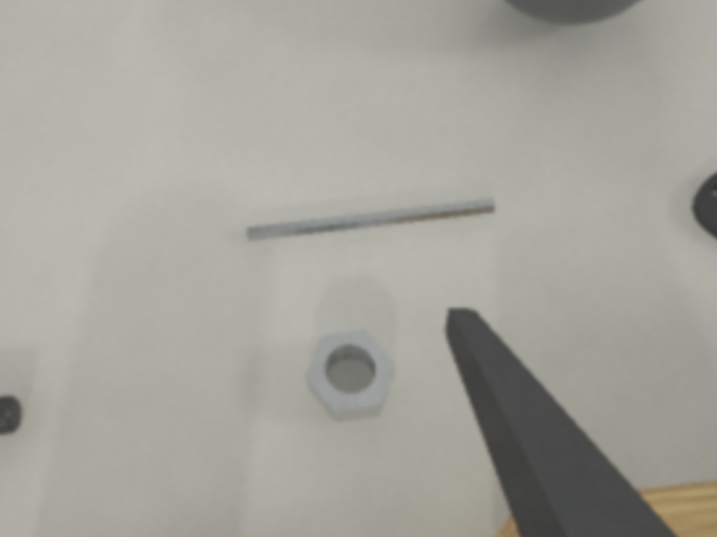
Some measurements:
The estimated depth of the nut located at (361, 353) from the camera is 205 millimeters.
The 3D distance between the nut located at (361, 353) and the spot at (14, 139) comes to 135 millimeters.
The camera sees the spot at (14, 139) at a depth of 242 millimeters.
Looking through the camera, the spot at (468, 230) is about 228 millimeters away.
